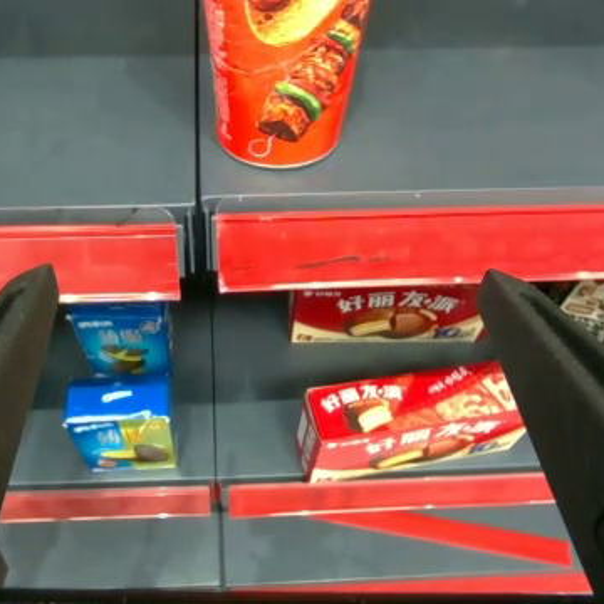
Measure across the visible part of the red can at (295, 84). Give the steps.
Physical size ~ 6.7 cm
Edges: (215, 84), (351, 84)
Size in the image = 351 - 215 = 136 px
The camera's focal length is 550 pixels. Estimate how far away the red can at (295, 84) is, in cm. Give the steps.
Depth = focal length * physical size / size in the image = 550 * 6.7 / 136 = 27.1 cm
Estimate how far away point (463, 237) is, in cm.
29.5
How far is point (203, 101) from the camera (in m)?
0.325
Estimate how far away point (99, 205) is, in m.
0.275
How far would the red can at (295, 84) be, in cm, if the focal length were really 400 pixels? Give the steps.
Depth = focal length * physical size / size in the image = 400 * 6.7 / 136 = 19.7 cm
